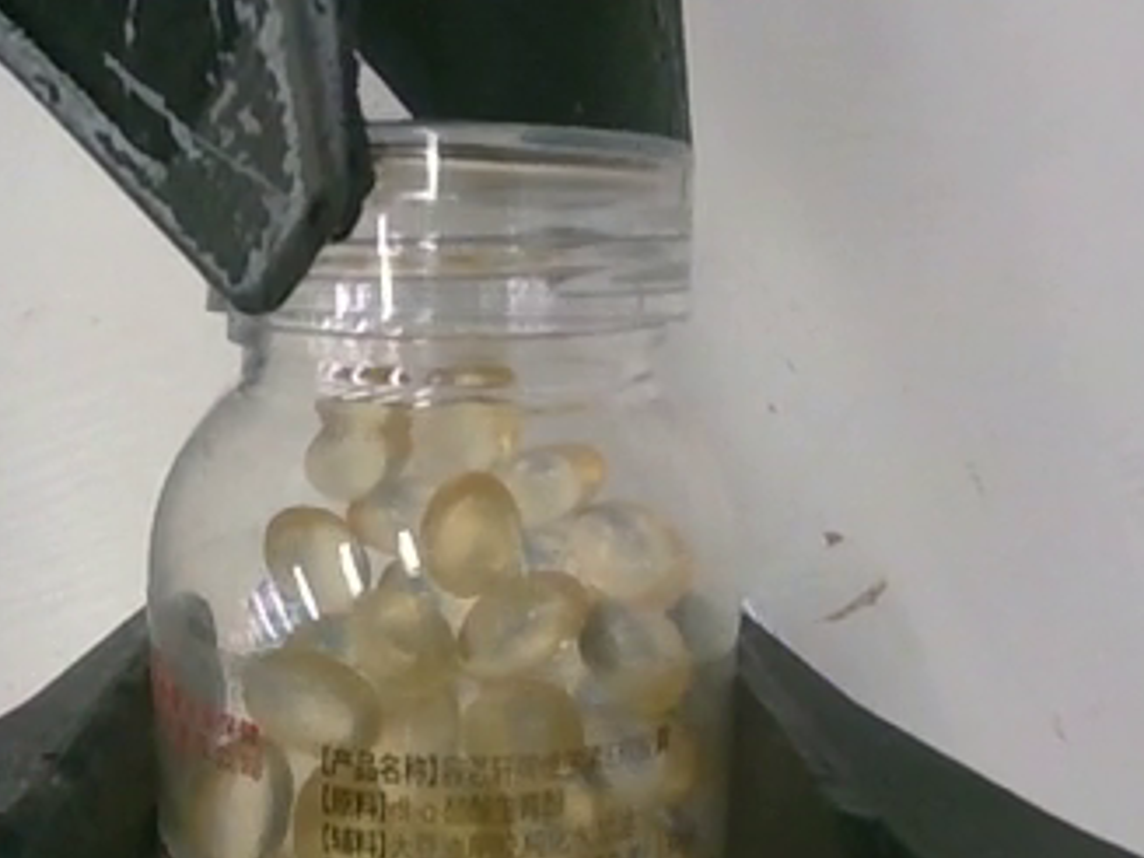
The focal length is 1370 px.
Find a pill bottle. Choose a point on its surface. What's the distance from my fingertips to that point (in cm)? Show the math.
Where the fingertips would meet: pixel (447, 623), depth ≈ 14.9 cm
Pill bottle: pixel (442, 593), depth ≈ 9.9 cm
Forward = object depth − fingertip depth = 9.9 − 14.9 = -5.0 cm
Right of the fingertips ≈ 0.0 cm
Down from the fingertips ≈ -0.8 cm
Total distance = √(forward² + right² + down²) = √((-5.0)² + 0.0² + (-0.8)²) = 5.1 cm
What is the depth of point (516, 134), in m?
0.10
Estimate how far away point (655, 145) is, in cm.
10.7
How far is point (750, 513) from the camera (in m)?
0.33
